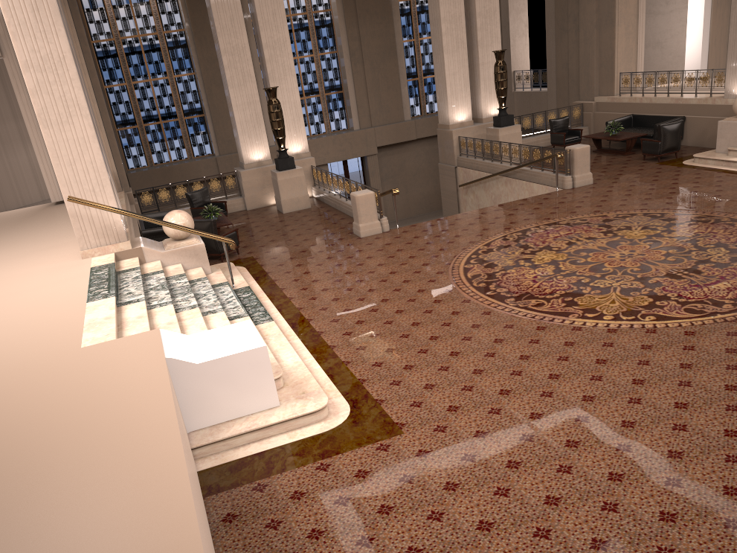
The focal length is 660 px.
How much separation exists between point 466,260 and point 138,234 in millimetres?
6327

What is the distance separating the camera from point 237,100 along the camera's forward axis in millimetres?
16538

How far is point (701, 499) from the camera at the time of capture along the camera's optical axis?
4536 millimetres

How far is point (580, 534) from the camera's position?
436cm

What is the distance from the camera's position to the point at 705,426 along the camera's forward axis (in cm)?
537

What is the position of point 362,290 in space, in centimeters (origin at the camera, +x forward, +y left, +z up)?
(984, 9, -22)

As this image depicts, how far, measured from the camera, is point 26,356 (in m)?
6.40

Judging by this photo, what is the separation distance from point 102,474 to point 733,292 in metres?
7.27

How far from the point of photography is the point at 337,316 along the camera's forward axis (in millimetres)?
8957

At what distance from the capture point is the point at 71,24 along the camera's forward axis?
14360mm

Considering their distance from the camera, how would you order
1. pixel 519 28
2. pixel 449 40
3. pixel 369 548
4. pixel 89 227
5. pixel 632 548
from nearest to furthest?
pixel 632 548
pixel 369 548
pixel 89 227
pixel 449 40
pixel 519 28

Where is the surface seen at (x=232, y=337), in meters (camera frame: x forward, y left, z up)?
(6.55, 1.37, -0.61)

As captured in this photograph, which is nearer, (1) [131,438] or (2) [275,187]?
(1) [131,438]

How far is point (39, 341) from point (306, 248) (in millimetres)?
6323

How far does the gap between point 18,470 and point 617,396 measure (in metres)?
4.99

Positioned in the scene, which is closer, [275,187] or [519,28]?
[275,187]

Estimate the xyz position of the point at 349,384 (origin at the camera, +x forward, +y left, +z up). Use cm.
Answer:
(699, 21, -116)

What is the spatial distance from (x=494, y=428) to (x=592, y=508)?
1322mm

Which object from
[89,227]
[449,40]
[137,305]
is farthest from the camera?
[449,40]

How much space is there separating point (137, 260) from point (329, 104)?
1599 cm

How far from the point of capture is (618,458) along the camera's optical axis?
5108 mm

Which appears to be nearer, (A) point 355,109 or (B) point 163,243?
(B) point 163,243

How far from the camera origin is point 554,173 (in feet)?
47.9
